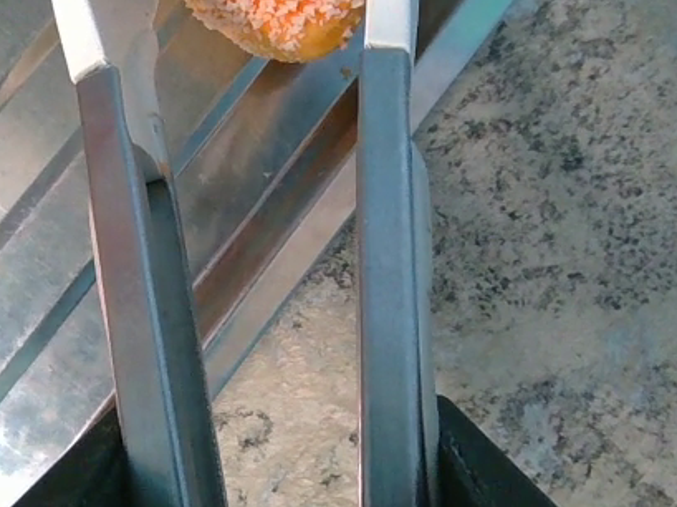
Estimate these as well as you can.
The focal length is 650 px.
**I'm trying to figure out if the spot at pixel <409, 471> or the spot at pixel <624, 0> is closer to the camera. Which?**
the spot at pixel <409, 471>

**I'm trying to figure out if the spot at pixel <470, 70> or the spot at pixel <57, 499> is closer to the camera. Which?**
the spot at pixel <57, 499>

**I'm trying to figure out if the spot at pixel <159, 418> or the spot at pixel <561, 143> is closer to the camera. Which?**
the spot at pixel <159, 418>

